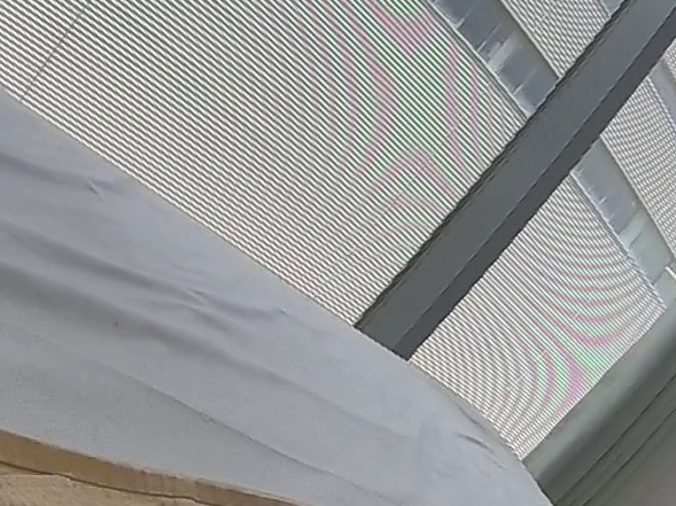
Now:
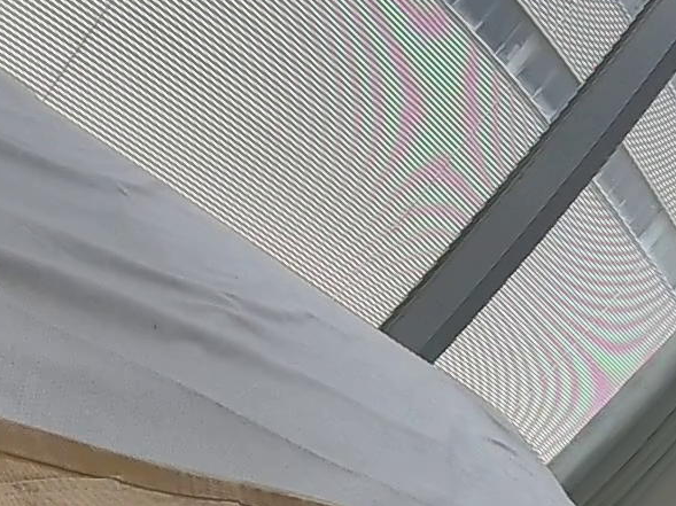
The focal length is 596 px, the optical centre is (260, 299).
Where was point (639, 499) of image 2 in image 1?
[614, 494]
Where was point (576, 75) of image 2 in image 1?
[555, 71]
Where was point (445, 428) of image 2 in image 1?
[417, 424]
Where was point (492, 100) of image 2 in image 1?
[472, 96]
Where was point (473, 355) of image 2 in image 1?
[448, 350]
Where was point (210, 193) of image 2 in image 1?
[185, 188]
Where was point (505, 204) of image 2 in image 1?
[481, 200]
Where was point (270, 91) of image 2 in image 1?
[245, 86]
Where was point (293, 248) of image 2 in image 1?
[268, 243]
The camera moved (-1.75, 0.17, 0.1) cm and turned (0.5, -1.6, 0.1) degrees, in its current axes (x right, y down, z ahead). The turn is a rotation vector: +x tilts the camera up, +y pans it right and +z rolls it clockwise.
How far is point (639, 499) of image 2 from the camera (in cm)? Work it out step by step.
Same point in image 1: (614, 494)
Lens distortion: too large to triangulate
Depth by eye ≈ 176.1 cm
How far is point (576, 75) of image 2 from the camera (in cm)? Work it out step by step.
Same point in image 1: (555, 71)
Lens distortion: too large to triangulate
Depth by eye ≈ 134.6 cm
